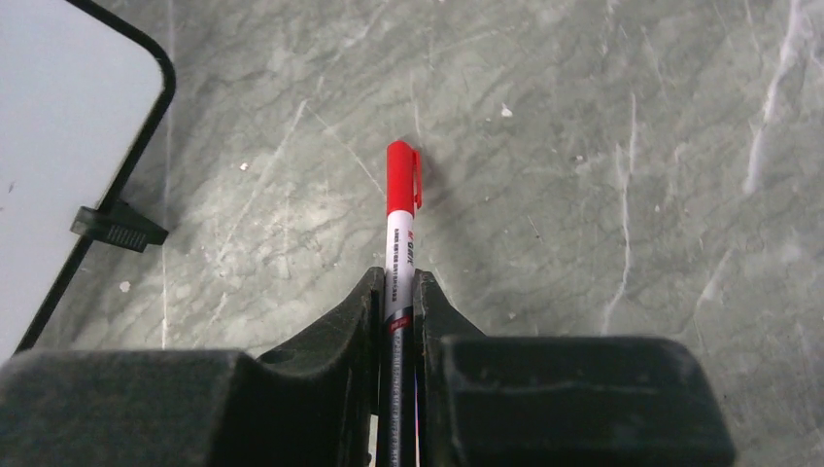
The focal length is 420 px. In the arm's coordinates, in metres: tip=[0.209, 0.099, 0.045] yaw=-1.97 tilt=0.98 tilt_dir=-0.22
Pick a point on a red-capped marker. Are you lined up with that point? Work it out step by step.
Red-capped marker: pixel (401, 209)
Where the gripper would land, going straight down: (403, 284)
Error right in the picture ≈ -0.005 m
Error up in the picture ≈ 0.028 m
Picture right, in the arm's axes = (cos(yaw), sin(yaw)) = (cos(-1.97), sin(-1.97)) = (-0.389, -0.921)
Picture up, in the arm's axes = (-sin(yaw), cos(yaw)) = (0.921, -0.389)
Move = error right × picture right + error up × picture up = -0.005 × (-0.389, -0.921) + 0.028 × (0.921, -0.389) = (0.028, -0.006) m
Goal = tip + move = (0.209, 0.099) + (0.028, -0.006) = (0.237, 0.093) m
Length of the move = √(0.028² + (-0.006)²) = 0.029 m
Lined up (within 0.02 m)? 0.029 ≥ 0.02, so no
